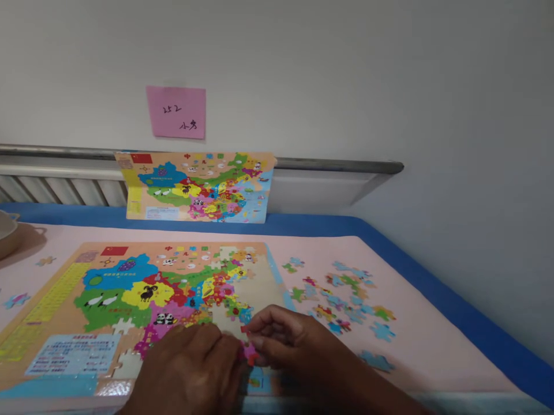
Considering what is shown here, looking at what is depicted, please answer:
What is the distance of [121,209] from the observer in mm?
489

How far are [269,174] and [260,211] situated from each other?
143 mm

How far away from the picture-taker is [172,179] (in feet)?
1.509

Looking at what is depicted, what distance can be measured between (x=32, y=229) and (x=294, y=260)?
702 mm

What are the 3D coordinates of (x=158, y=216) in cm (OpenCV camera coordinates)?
(-35.0, 3.8, 47.5)

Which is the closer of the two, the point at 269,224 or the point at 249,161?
the point at 249,161

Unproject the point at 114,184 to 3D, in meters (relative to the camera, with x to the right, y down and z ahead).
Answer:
(-0.486, -0.099, 0.440)

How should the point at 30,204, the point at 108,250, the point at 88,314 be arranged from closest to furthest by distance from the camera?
the point at 88,314 → the point at 108,250 → the point at 30,204

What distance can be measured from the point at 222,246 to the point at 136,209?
0.309 metres

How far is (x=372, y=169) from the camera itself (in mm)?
613

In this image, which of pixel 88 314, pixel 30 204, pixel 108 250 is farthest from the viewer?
pixel 30 204

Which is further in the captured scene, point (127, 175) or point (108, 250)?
point (127, 175)

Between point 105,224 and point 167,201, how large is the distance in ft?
0.678

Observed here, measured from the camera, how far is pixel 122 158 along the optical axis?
38.0cm

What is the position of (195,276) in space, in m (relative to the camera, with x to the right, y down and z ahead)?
(-0.156, 0.184, 0.331)

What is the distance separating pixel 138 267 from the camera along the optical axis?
30.8 centimetres

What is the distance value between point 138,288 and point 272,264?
280 millimetres

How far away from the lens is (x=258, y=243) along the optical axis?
1.551 feet

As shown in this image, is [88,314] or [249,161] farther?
[249,161]

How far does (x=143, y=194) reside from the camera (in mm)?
458

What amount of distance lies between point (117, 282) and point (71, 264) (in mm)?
132

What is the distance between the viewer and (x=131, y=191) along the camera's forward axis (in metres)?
0.446

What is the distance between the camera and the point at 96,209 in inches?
18.15
